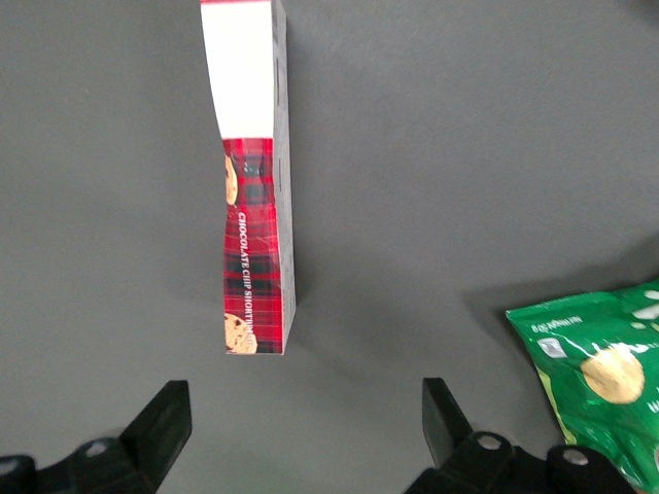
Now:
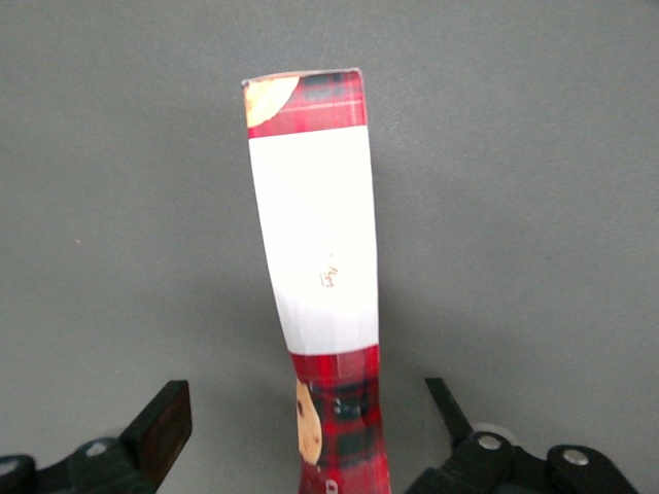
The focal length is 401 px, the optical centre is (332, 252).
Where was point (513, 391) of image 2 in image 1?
[381, 216]
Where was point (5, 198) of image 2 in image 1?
[30, 59]
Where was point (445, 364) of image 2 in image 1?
[337, 196]
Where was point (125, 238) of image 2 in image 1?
[120, 96]
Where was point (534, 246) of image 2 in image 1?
[400, 116]
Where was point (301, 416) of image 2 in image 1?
[227, 193]
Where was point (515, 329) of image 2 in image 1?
[384, 174]
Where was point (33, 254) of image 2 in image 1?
[53, 104]
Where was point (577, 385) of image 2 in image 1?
[422, 214]
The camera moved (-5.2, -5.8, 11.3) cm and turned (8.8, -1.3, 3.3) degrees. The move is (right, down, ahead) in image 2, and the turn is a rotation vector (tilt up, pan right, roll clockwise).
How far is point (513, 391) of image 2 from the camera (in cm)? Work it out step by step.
Same point in image 1: (381, 216)
Lens distortion: small
Without the rotation = (381, 216) rotated by (-8.8, 1.3, -3.3) degrees = (390, 275)
Disparity in x = 390 − 513 = -123 px
Pixels from centre = 390 − 332 = 58 px
Depth = (focal length × move right − pixels from centre × move ahead) / disparity = (401 × (-5.2) − 58 × 11.3) / (-123) = (-2085.2 − 655.4) / (-123) = -2740.6 / (-123) = 22.3 cm
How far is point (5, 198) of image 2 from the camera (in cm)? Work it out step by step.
Same point in image 1: (30, 59)
Lens distortion: small
Without the rotation = (30, 59) rotated by (-8.8, 1.3, -3.3) degrees = (52, 148)
Disparity in y = 148 − 198 = -50 px
Pixels from centre = 148 − 252 = -104 px
Depth = (focal length × move down − pixels from centre × move ahead) / disparity = (401 × (-5.8) − (-104) × 11.3) / (-50) = (-2325.8 − (-1175.2)) / (-50) = -1150.6 / (-50) = 23.0 cm
